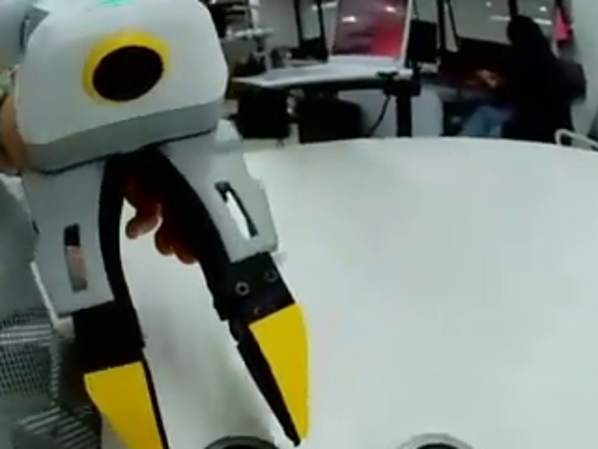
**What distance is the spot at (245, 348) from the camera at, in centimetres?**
13.8 centimetres or so.

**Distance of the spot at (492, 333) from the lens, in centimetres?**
Roughly 21.9 centimetres from the viewpoint.

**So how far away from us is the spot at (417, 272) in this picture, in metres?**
Around 0.280 metres.

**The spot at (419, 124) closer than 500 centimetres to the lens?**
Yes.

